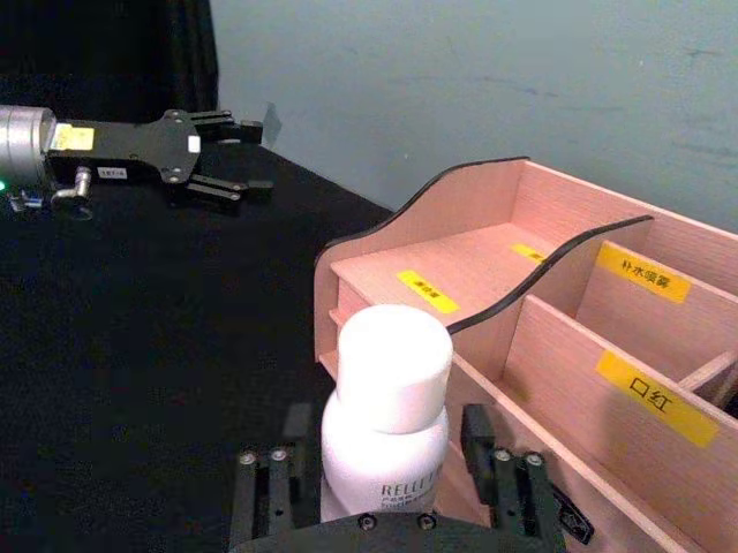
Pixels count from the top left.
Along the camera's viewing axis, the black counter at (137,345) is 345 millimeters out.
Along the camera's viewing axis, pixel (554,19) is 379 millimeters out.
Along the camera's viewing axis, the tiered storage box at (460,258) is 320 millimeters out.
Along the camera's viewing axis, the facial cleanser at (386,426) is 137 millimeters out.
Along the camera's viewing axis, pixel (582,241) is 249 millimeters out.
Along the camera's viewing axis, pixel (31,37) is 715 millimeters out.
